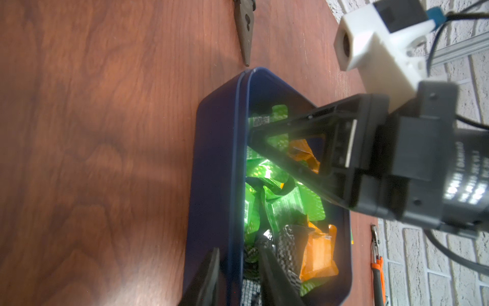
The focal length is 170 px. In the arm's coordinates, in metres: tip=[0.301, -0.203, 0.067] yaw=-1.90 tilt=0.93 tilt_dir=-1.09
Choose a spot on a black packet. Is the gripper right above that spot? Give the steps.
Black packet: pixel (288, 246)
Where the gripper would land: (241, 253)
Offset right in the picture ≈ 0.085 m
Offset up in the picture ≈ -0.021 m, ignoring height (the point only appears above the landing spot because of the viewpoint)
Picture right, in the arm's axes = (cos(yaw), sin(yaw)) = (cos(-1.90), sin(-1.90)) = (-0.323, -0.946)
Picture up, in the arm's axes = (-sin(yaw), cos(yaw)) = (0.946, -0.323)
Move = offset right × picture right + offset up × picture up = 0.085 × (-0.323, -0.946) + (-0.021) × (0.946, -0.323) = (-0.047, -0.074) m
Goal = tip + move = (0.301, -0.203) + (-0.047, -0.074) = (0.254, -0.277) m
Length of the move = √((-0.047)² + (-0.074)²) = 0.088 m
Lined up (within 0.02 m)? 0.088 ≥ 0.02, so no
